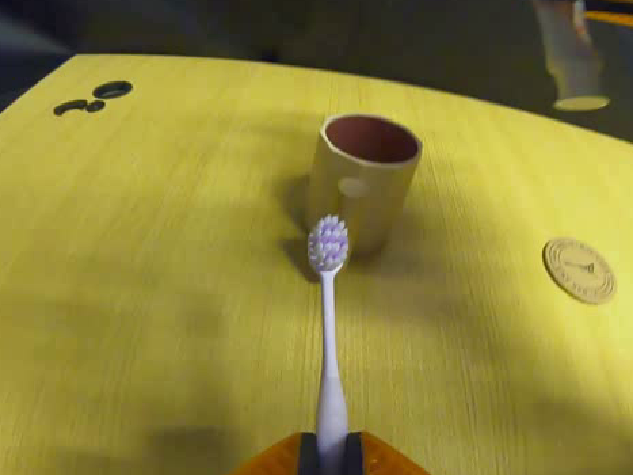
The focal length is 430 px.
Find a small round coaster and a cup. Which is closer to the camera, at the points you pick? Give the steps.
Small round coaster: at (575, 265), depth: about 39.7 cm
Cup: at (370, 149), depth: about 35.3 cm
Depths: 35.3 < 39.7
Answer: cup
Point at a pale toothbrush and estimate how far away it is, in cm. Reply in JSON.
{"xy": [328, 242], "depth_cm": 17.3}
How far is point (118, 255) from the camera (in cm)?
30.6
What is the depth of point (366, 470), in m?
0.112
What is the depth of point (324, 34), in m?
0.519
